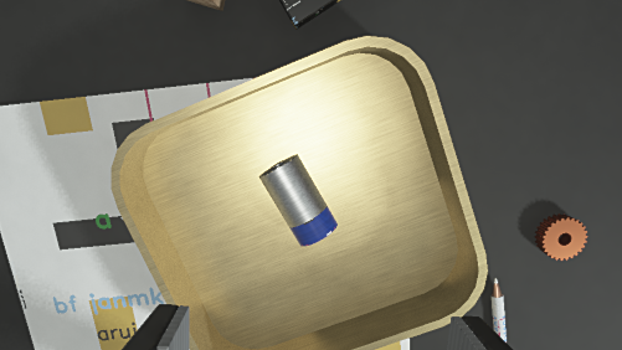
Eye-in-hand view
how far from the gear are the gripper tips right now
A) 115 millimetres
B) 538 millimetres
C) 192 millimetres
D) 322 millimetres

D) 322 millimetres

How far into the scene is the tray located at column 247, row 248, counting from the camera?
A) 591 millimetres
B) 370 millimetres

B) 370 millimetres

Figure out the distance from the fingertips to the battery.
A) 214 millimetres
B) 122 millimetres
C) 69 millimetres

A) 214 millimetres

